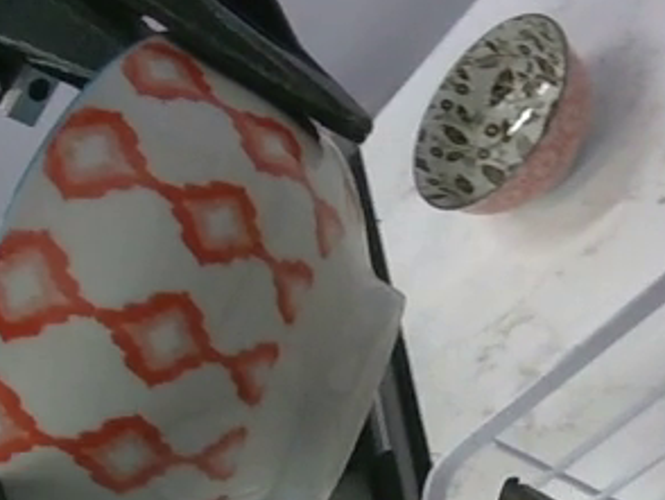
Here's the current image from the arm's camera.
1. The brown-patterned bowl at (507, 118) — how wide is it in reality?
roughly 11.2 centimeters
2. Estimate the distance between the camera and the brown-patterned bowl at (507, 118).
roughly 53.6 centimeters
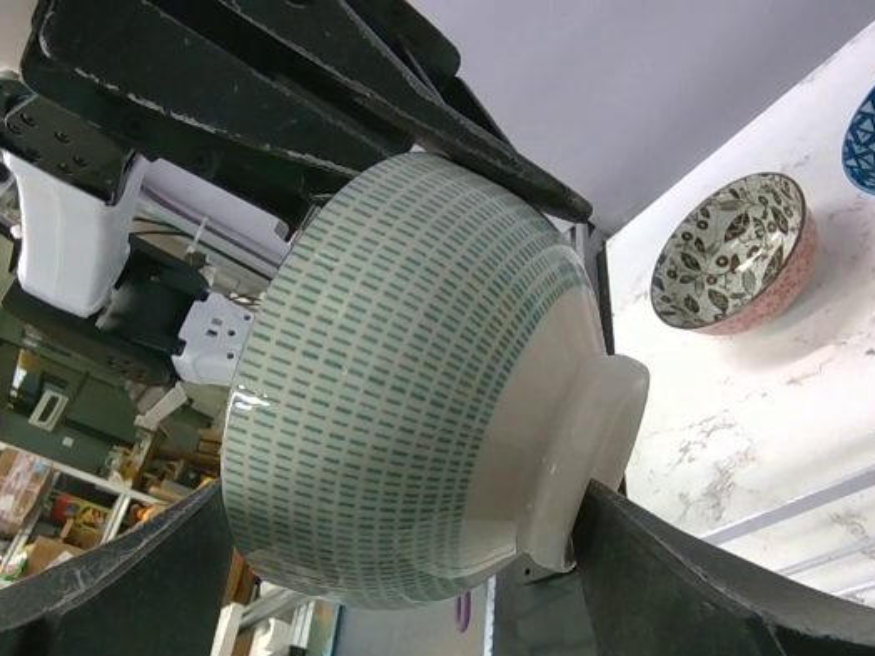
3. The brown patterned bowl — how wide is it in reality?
roughly 11.5 centimeters
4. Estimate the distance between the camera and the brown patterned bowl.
roughly 47.4 centimeters
